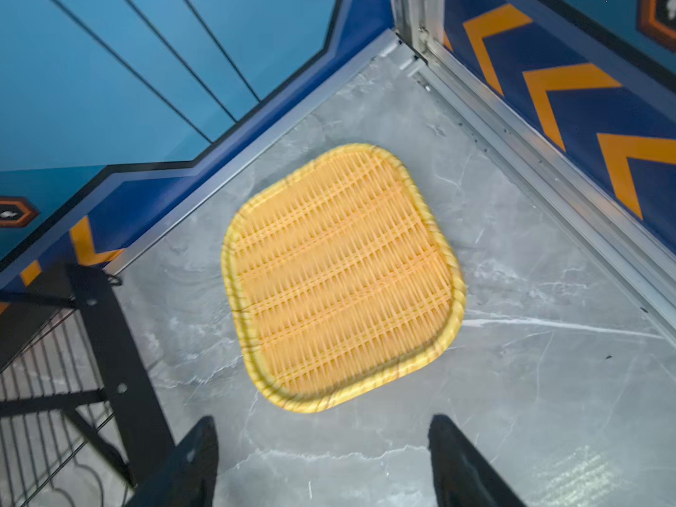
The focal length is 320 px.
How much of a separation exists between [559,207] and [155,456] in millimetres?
392

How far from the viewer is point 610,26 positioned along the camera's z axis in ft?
0.700

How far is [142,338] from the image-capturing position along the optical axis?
35.4cm

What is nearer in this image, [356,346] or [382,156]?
[356,346]

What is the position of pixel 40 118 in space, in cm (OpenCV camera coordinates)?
(-25.7, -10.8, 26.3)

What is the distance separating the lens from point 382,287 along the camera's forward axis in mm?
285

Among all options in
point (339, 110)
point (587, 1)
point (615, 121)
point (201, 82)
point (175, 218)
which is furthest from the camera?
point (175, 218)

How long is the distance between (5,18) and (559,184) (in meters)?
0.453

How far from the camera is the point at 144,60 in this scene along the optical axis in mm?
274

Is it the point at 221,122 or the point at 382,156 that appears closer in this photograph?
the point at 382,156

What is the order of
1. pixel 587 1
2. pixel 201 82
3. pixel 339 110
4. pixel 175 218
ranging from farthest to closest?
pixel 175 218 > pixel 339 110 > pixel 201 82 > pixel 587 1

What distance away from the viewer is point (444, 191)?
0.300 meters

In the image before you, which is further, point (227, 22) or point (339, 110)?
point (339, 110)

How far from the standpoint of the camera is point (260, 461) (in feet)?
0.941

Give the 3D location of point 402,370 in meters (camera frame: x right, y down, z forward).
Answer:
(0.049, 0.084, 0.250)

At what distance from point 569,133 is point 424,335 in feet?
0.718

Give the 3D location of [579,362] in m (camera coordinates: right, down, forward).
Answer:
(0.176, 0.074, 0.243)

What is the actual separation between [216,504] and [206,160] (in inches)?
13.36

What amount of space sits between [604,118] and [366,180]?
0.190 metres

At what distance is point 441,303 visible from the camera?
0.847 ft

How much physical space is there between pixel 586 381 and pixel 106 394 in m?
0.377

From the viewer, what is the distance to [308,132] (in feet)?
1.176

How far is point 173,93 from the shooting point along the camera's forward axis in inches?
12.14
